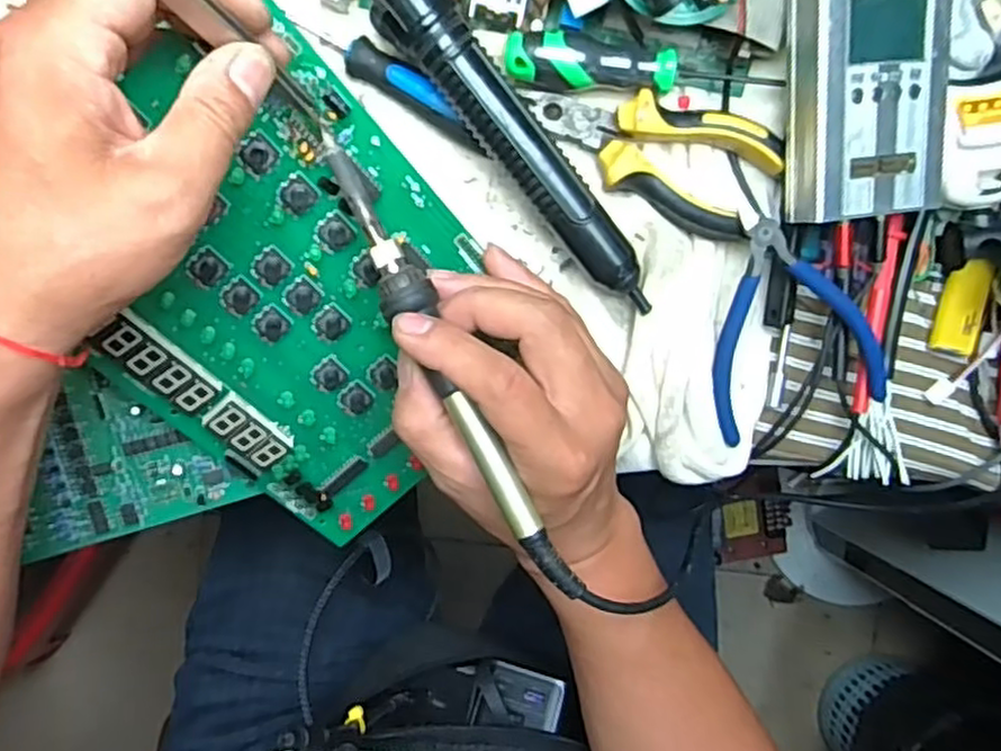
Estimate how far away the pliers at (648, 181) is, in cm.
35.6
